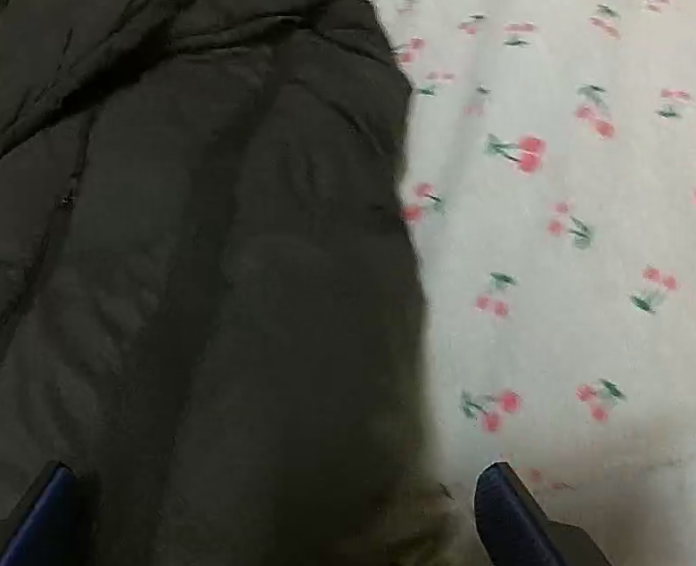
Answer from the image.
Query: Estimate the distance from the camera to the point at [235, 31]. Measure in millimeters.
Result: Approximately 248mm.
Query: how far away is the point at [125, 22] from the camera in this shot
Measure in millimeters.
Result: Approximately 249mm.
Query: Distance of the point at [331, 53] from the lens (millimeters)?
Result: Approximately 225mm.
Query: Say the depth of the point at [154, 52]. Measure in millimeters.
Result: Approximately 259mm.
